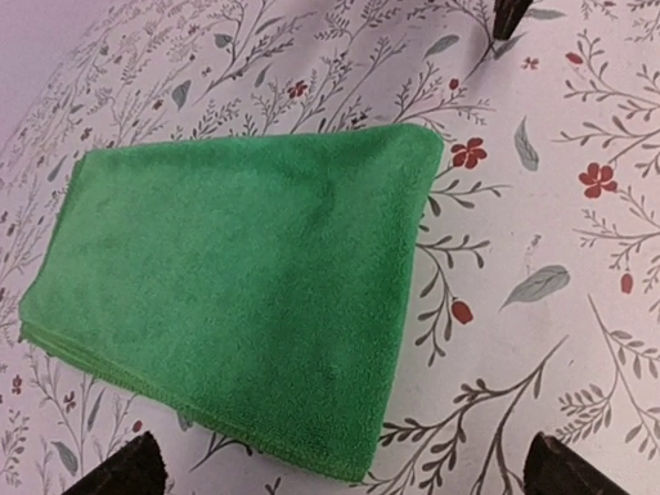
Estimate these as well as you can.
[INFO] camera range to pixel [395, 300]: 170 mm
[INFO] dist pixel [230, 257] to pixel [221, 418]: 77 mm
[INFO] pixel [647, 345] depth: 135 mm
